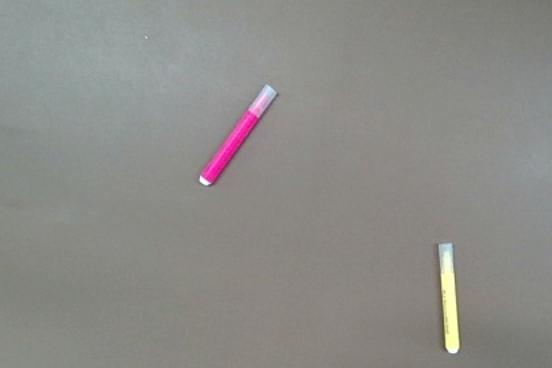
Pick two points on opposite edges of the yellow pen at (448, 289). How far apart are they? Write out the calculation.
Actual size ≈ 13.3 cm
Edges: (446, 243), (452, 353)
Apparent size = √((452 - 446)² + (353 - 243)²) = 110 px
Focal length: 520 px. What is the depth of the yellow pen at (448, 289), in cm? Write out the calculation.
Distance = focal length · actual size / apparent size = 520 · 13.3 / 110 = 62.9 cm
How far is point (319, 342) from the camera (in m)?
0.622
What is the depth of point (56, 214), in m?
0.600
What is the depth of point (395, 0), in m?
0.573
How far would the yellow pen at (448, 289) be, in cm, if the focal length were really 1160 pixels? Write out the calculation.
Distance = focal length · actual size / apparent size = 1160 · 13.3 / 110 = 140.3 cm
